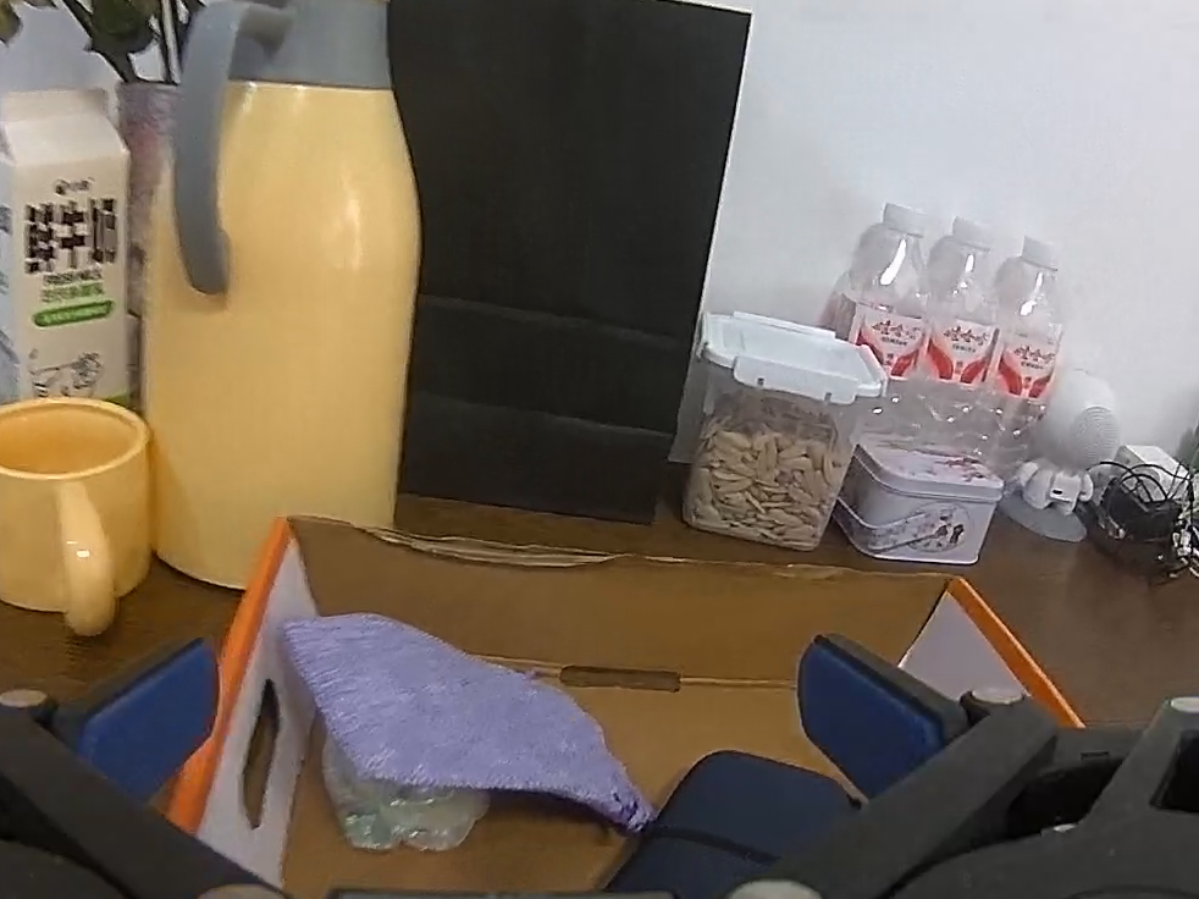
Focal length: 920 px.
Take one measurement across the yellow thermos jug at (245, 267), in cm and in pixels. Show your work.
True span ≈ 13.1 cm
Edges: (150, 262), (416, 276)
Apparent span = √((416 − 150)² + (276 − 262)²) = 266 px
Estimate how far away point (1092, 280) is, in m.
0.657
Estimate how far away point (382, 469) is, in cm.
48.4
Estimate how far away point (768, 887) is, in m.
0.063
